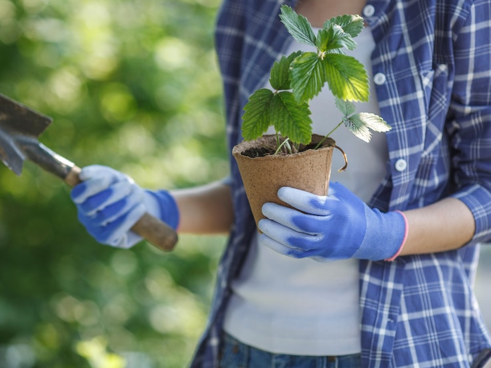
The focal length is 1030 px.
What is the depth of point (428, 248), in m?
1.129
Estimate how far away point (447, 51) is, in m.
1.114
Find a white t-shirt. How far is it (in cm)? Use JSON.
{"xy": [312, 285], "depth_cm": 118.5}
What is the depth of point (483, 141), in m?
1.120
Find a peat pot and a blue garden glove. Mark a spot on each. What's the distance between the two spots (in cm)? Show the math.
Peat pot: pixel (282, 169), depth ≈ 103.4 cm
Blue garden glove: pixel (332, 227), depth ≈ 106.6 cm
Gap in the image plane ≈ 8.1 cm
Depth gap = 106.6 − 103.4 = 3.2 cm
Straight-line distance = √(gap in the image plane² + depth gap²) = √(8.1² + 3.2²) = 8.7 cm
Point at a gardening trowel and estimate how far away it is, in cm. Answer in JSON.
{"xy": [23, 144], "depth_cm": 126.5}
